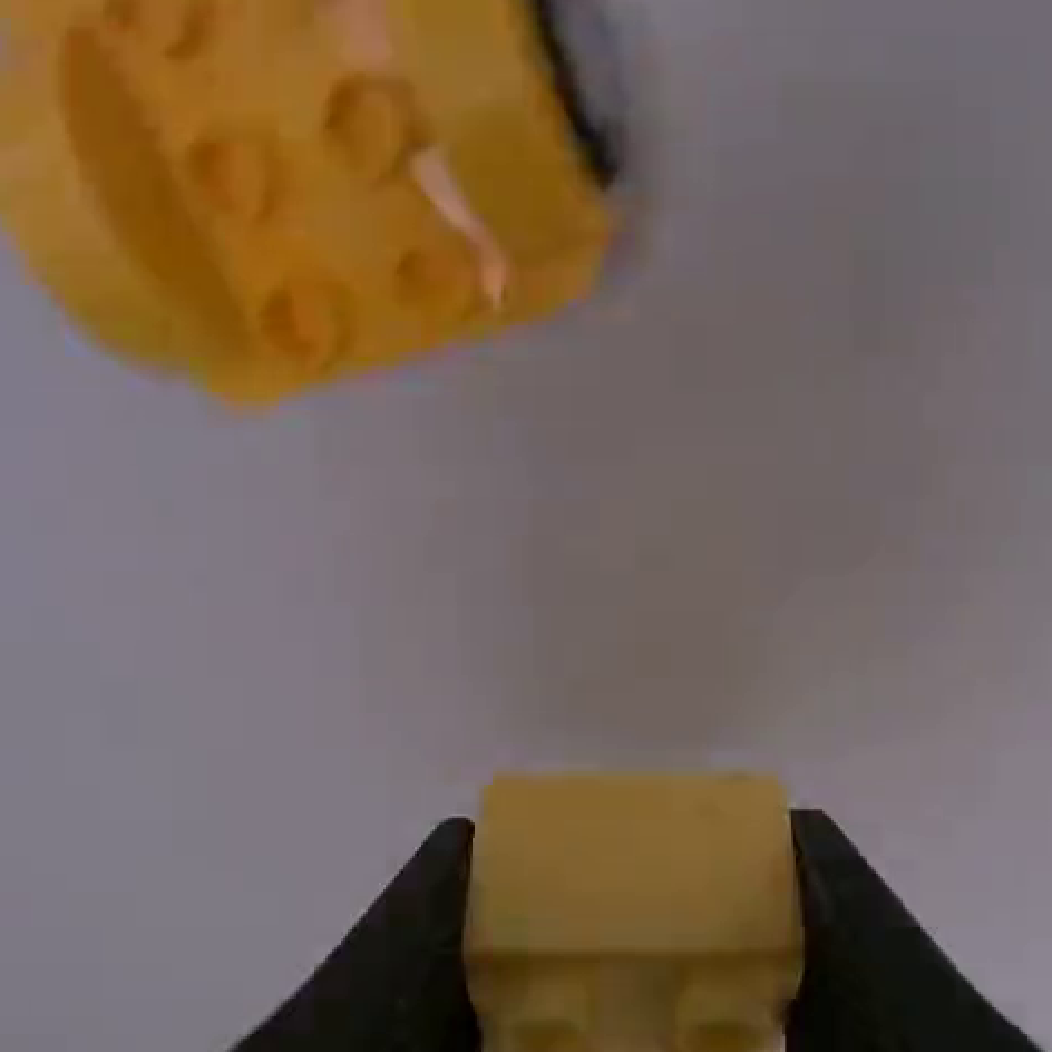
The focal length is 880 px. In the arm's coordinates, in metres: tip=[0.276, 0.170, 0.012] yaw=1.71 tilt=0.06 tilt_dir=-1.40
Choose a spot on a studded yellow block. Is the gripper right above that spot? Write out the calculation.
Studded yellow block: pixel (275, 199)
Where the gripper would land: (644, 865)
Gap right in the image: about -0.039 m
Gap up in the image: about 0.067 m
Image right, in the arm's axes = (cos(yaw), sin(yaw)) = (cos(1.71), sin(1.71)) = (-0.139, 0.990)
Image up, in the arm's axes = (-sin(yaw), cos(yaw)) = (-0.990, -0.139)
Move = gap right * image right + gap up * image up = -0.039 * (-0.139, 0.990) + 0.067 * (-0.990, -0.139) = (-0.061, -0.048) m
Target = tip + move = (0.276, 0.170) + (-0.061, -0.048) = (0.215, 0.122) m
Length of the move = sqrt((-0.061)^2 + (-0.048)^2) = 0.078 m
Lined up (within 0.02 m)? 0.078 >= 0.02, so no
